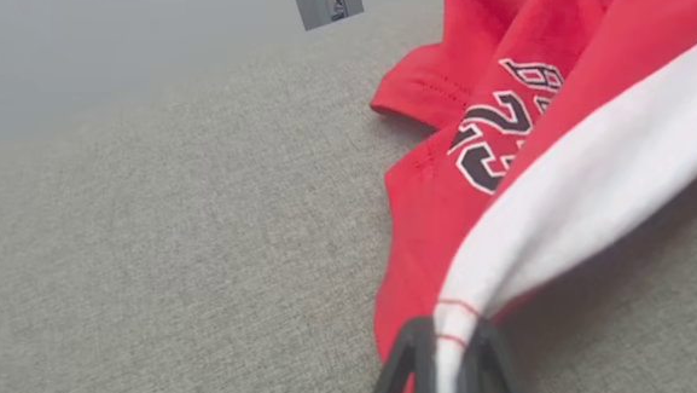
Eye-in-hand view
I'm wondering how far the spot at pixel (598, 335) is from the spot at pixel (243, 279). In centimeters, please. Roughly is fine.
Approximately 11 cm.
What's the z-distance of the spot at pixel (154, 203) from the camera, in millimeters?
Approximately 256 mm.
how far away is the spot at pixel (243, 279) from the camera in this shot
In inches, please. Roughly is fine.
Approximately 8 in.
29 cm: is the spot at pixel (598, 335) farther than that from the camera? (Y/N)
N.
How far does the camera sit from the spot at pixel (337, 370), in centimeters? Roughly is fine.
Approximately 16 cm.
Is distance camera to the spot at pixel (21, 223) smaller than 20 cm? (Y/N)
N.
